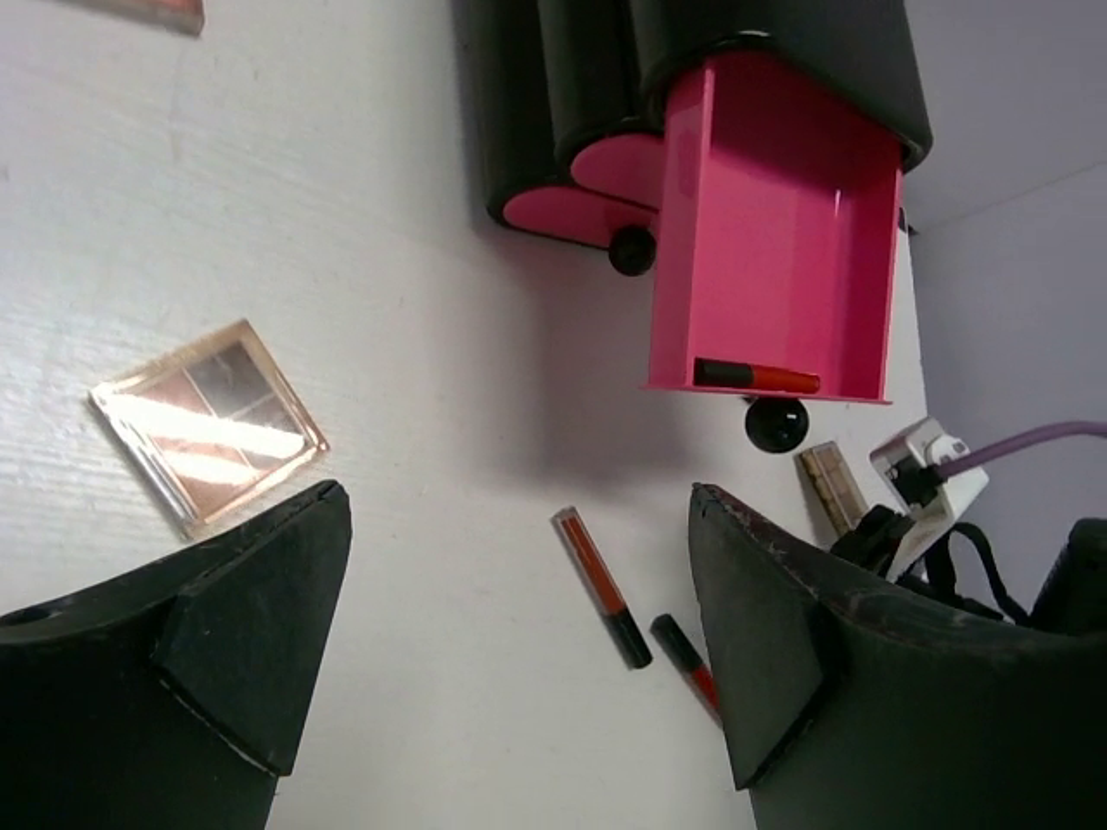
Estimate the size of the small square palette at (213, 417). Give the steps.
True size ≈ 6.7 cm
Opposite edges: (140, 466), (280, 374)
Apparent size = √((280 - 140)² + (466 - 374)²) = 168 px
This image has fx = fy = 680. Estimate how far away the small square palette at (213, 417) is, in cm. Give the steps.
Depth = focal length · true size / apparent size = 680 · 6.7 / 168 = 27.1 cm
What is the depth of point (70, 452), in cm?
25.0
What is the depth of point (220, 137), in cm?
30.8
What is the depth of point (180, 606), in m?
0.08
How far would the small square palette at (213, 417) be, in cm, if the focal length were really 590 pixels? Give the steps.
Depth = focal length · true size / apparent size = 590 · 6.7 / 168 = 23.5 cm
